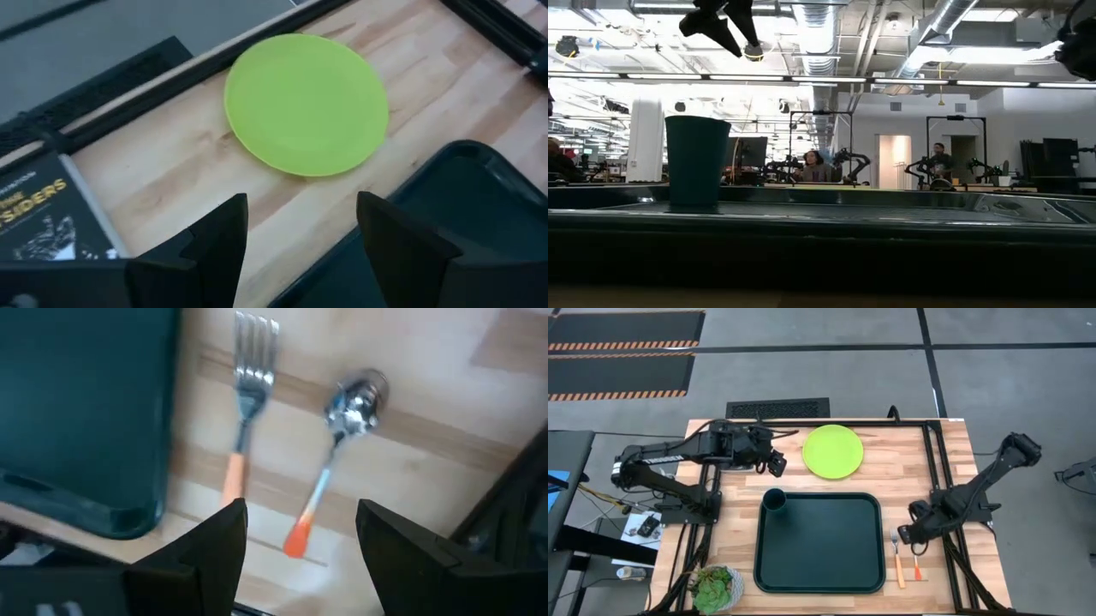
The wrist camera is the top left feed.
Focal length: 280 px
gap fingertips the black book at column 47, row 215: 356 millimetres
